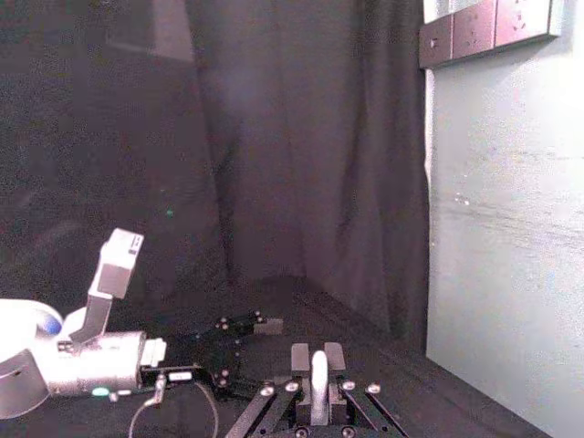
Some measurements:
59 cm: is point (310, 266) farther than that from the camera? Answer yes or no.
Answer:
yes
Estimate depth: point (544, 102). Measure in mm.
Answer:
614 mm
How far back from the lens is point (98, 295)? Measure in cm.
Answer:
29.2 cm
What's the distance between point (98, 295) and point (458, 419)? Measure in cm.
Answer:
41.8 cm
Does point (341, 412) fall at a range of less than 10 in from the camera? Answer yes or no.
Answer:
yes
